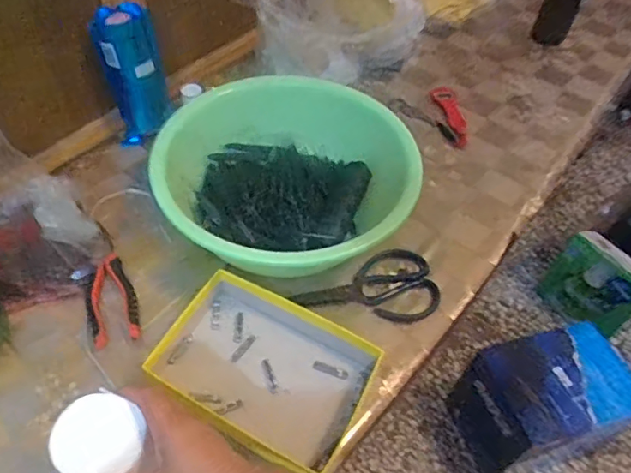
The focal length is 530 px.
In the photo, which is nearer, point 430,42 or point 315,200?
point 315,200

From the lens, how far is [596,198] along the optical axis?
71.78 inches

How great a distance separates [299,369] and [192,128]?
34.8 centimetres

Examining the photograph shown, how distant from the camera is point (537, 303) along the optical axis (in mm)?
1587

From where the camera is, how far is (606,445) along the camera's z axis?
1343 millimetres

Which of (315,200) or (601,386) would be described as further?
(601,386)

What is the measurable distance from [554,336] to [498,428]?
8.87 inches

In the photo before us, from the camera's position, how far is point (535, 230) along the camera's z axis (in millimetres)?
1682

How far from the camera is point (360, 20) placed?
871 millimetres

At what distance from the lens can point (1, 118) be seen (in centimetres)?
65.6

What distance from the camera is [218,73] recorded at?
92.2cm

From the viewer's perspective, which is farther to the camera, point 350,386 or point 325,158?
point 325,158

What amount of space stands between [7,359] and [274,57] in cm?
56.1

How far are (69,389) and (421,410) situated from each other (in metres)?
0.95

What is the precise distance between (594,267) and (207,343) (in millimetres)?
1140

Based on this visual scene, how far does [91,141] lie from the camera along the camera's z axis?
0.79m

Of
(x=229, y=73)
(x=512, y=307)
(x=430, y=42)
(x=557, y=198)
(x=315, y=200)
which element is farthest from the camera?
(x=557, y=198)

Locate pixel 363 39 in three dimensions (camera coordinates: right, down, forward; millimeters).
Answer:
(79, -330, 891)

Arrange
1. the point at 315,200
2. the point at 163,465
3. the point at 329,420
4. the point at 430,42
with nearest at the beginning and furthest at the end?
1. the point at 163,465
2. the point at 329,420
3. the point at 315,200
4. the point at 430,42

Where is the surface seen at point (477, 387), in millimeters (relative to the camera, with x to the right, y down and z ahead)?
(334, 315, 1159)

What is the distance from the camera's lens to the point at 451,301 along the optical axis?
26.98 inches

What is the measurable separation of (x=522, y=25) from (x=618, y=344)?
931 mm

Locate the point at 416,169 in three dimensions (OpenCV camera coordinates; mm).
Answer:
(120, -82, 658)
